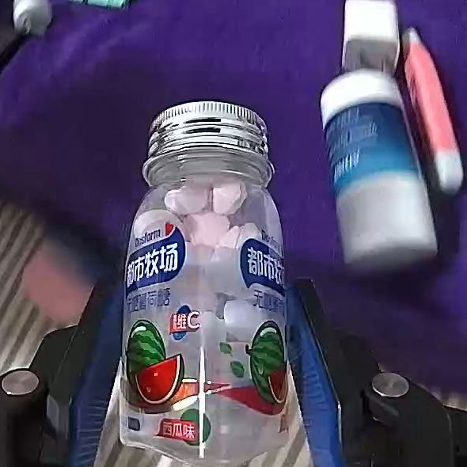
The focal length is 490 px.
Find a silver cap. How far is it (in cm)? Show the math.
Position in the image: (202, 127)
Opposite edges: (149, 144), (267, 141)
Size in pixels = √((267 - 149)² + (144 - 141)²) = 118 px
True size ≈ 2.9 cm
Depth = focal length · true size / size in pixels = 490 · 2.9 / 118 = 12.0 cm
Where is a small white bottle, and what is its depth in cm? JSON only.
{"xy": [382, 191], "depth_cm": 16.4}
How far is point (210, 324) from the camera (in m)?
0.095
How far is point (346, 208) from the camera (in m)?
0.171
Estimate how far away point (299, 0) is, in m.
0.262
